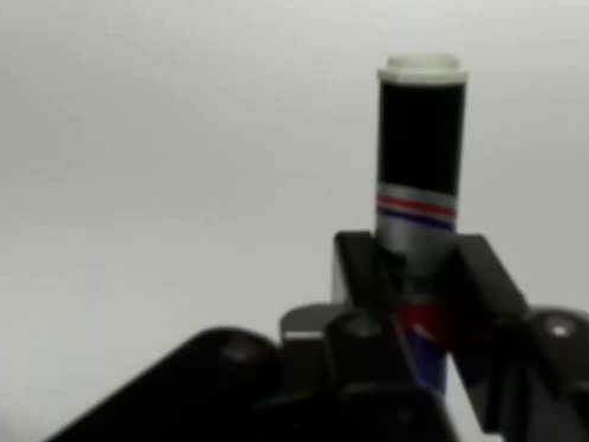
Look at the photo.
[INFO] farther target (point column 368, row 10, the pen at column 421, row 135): Point column 368, row 10
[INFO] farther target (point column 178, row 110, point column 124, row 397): Point column 178, row 110
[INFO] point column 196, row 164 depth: 41.7 cm
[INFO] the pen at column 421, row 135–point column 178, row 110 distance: 28.1 cm
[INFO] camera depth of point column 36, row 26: 43.1 cm
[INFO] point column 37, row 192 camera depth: 42.5 cm
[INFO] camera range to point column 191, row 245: 41.5 cm
